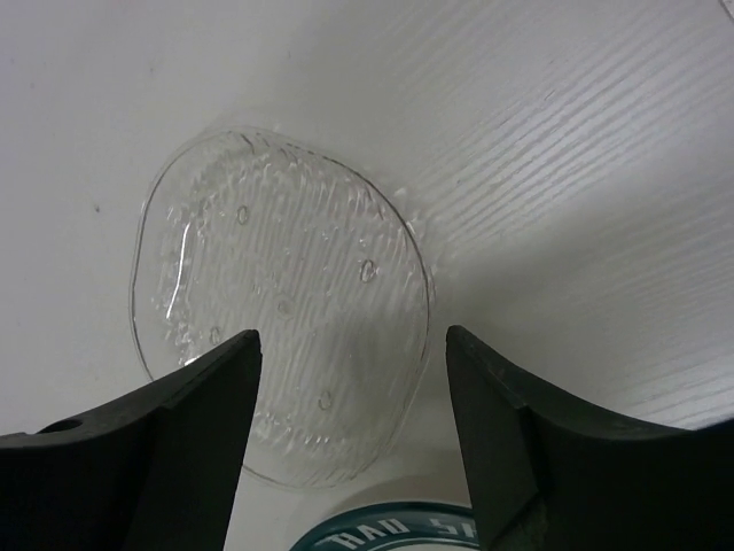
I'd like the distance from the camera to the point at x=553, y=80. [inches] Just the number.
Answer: 5.7
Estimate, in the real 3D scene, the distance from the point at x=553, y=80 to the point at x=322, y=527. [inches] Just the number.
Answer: 7.5
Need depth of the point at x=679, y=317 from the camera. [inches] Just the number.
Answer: 5.5
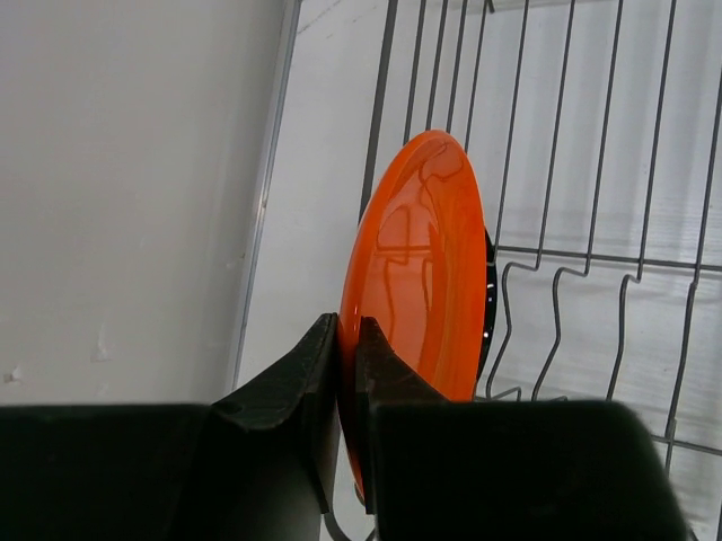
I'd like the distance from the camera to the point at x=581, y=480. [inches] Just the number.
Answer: 1.2
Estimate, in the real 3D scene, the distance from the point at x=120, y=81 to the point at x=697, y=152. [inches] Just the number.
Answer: 15.8
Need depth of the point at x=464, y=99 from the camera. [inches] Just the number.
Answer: 13.7
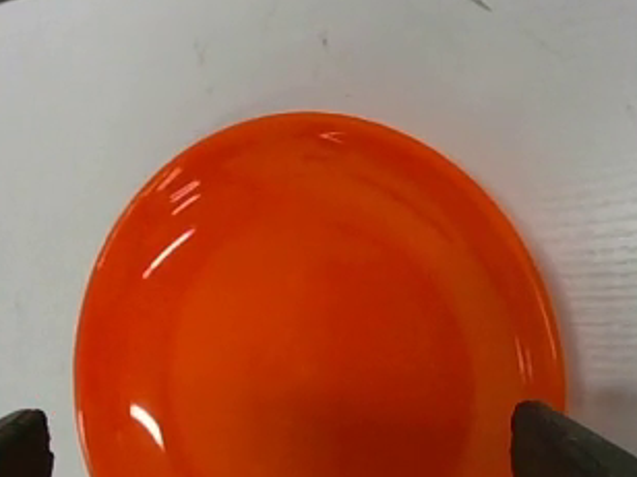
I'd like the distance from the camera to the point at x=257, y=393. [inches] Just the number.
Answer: 9.5
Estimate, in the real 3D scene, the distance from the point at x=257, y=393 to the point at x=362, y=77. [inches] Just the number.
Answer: 3.8
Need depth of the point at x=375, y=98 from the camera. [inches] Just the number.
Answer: 9.3
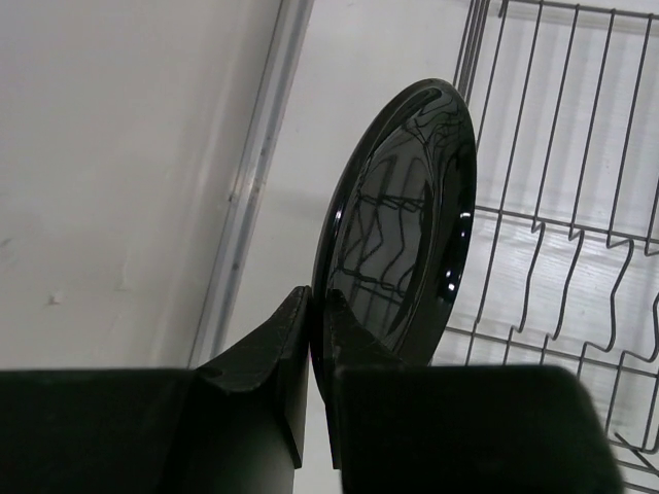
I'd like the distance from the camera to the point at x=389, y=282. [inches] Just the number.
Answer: 7.4
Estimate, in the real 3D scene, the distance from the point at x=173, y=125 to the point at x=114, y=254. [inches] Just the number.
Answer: 4.2
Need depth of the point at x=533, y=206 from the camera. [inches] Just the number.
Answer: 14.4
